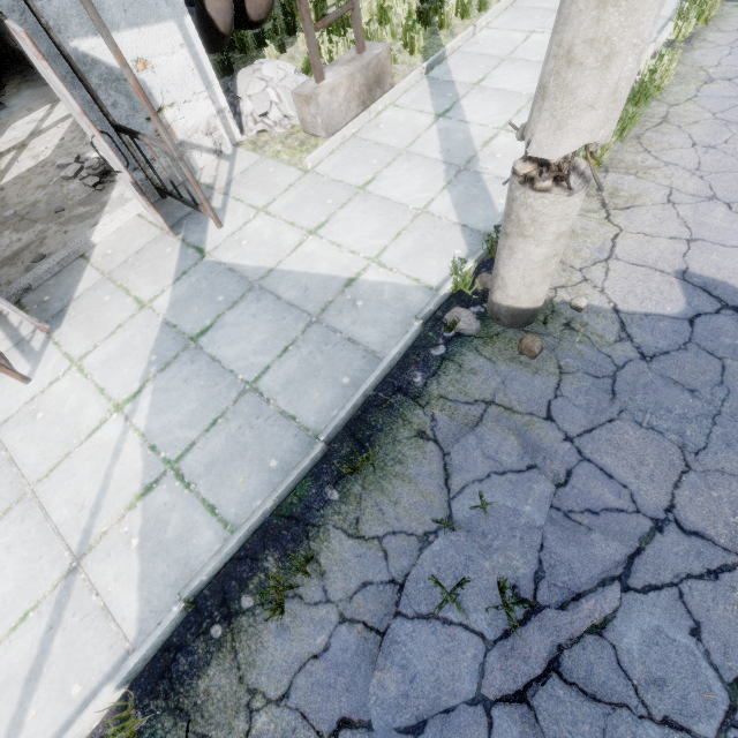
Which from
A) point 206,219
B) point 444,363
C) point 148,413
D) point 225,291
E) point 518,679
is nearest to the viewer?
point 518,679

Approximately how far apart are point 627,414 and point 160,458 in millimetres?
4094

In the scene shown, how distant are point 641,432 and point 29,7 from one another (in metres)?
7.14

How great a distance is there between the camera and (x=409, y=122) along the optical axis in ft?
18.9

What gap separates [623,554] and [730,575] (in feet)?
2.17

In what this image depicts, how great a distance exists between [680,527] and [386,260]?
11.6 ft

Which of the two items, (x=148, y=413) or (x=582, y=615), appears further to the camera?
(x=148, y=413)

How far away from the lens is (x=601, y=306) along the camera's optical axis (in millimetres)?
3551

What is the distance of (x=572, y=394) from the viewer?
3.15 metres

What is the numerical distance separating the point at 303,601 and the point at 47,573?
2223 mm

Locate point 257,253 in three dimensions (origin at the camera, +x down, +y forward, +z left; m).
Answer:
(-1.48, 4.72, 1.42)

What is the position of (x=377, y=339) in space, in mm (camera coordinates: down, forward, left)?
(-299, 3752, -88)

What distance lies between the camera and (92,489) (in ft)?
11.1

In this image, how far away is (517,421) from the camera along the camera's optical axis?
311 cm

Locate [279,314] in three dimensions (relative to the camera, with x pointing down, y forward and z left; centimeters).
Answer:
(-61, 413, 100)

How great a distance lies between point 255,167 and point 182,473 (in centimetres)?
476

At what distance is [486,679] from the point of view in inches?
90.7

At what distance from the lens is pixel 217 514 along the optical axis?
309cm

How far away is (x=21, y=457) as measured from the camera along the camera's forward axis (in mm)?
3686

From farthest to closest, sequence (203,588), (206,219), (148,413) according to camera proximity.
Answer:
(206,219) > (148,413) > (203,588)

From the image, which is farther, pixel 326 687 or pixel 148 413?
pixel 148 413

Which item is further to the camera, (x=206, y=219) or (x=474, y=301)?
(x=206, y=219)

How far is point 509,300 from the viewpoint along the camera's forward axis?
10.8 feet
